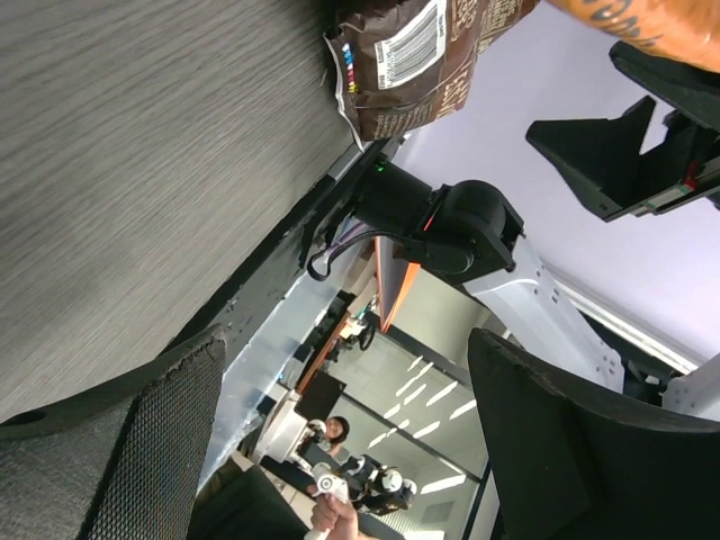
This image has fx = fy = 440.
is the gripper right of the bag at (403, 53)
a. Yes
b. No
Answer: b
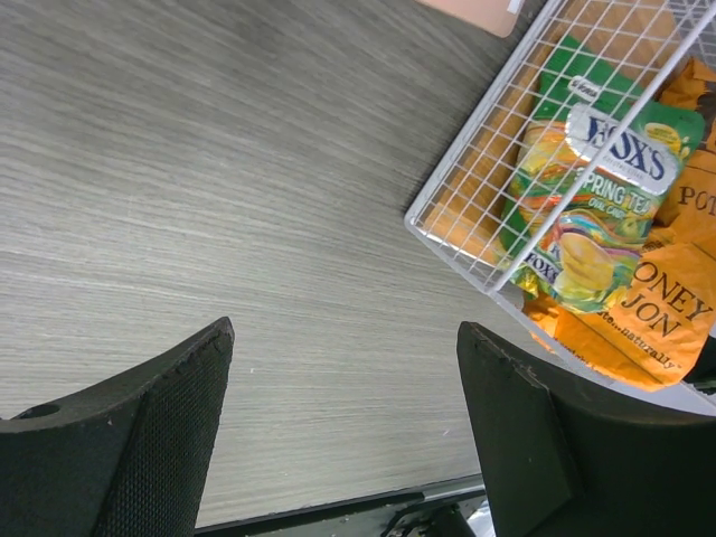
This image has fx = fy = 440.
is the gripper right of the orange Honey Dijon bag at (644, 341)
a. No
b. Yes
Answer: a
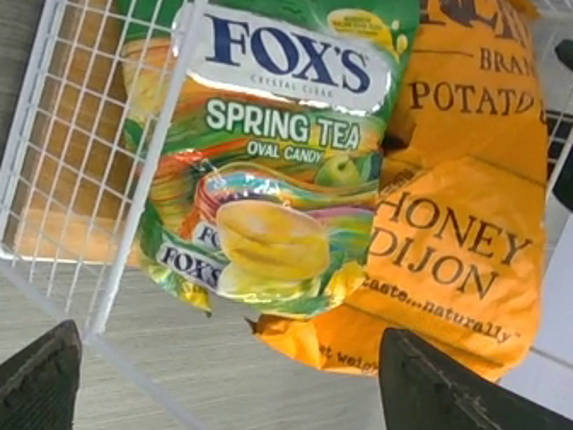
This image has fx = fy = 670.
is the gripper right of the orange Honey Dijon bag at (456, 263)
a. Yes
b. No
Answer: b
